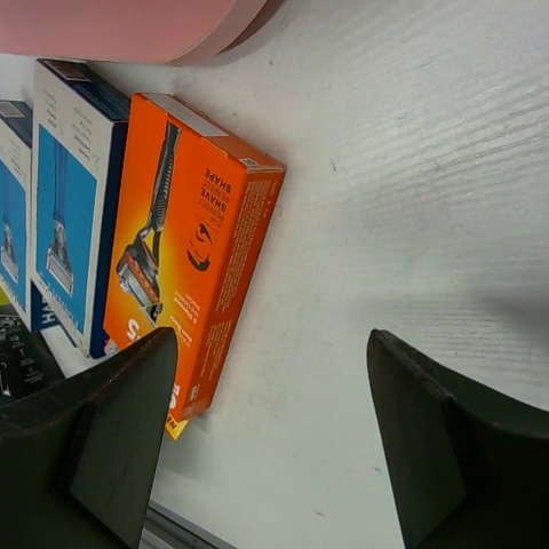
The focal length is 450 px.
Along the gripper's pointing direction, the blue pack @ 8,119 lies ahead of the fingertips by 26cm.
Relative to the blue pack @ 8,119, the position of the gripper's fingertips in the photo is lower.
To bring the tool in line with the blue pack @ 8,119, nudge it left.
